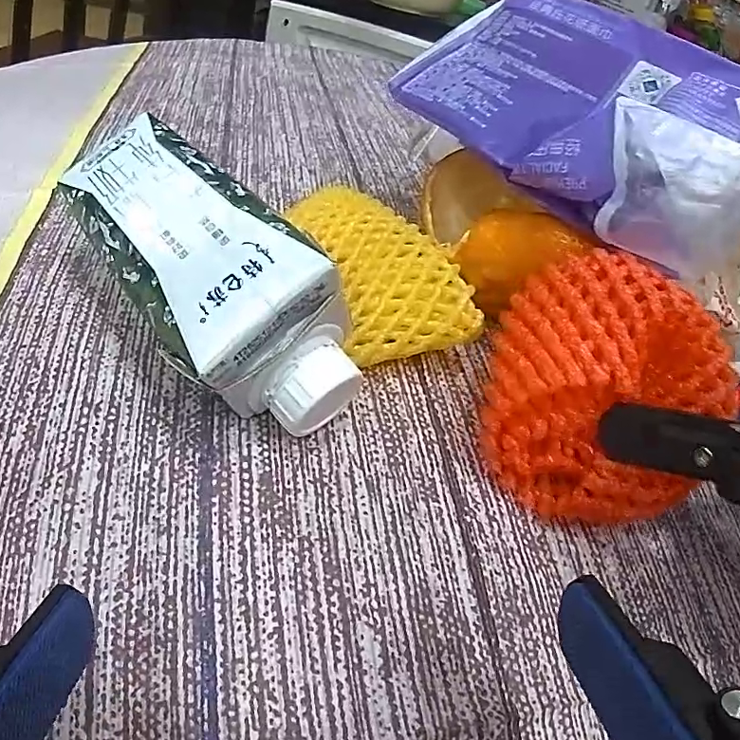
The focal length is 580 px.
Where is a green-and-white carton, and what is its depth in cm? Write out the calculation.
Position in the image: (203, 278)
Opposite edges: (161, 347), (270, 208)
Span in the image = sqrt((270 - 161)^2 + (347 - 208)^2) = 177 px
Actual span ≈ 4.9 cm
Distance from the camera = focal length * actual span / span in the image = 580 * 4.9 / 177 = 16.1 cm
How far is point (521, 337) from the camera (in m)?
0.175
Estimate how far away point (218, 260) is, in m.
0.150
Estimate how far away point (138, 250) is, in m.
0.160
